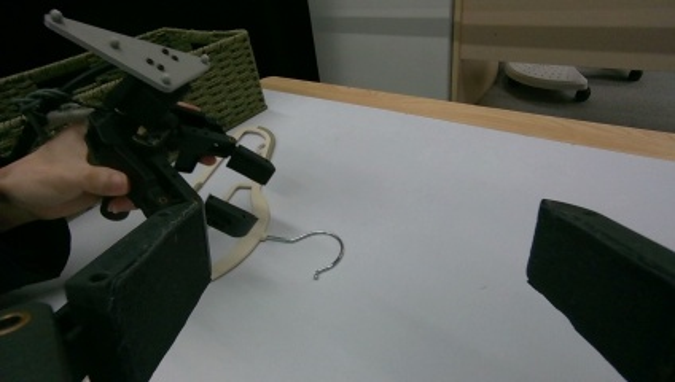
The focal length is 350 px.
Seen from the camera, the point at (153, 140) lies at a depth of 0.253 metres.
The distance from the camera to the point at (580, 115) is 1.533 metres.
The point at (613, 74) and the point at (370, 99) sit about 1.894 metres from each other.
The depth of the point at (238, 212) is 0.259 metres.
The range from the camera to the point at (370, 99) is 0.584 metres.
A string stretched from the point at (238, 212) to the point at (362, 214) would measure 0.121 metres.
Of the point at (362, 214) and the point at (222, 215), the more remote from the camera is the point at (362, 214).
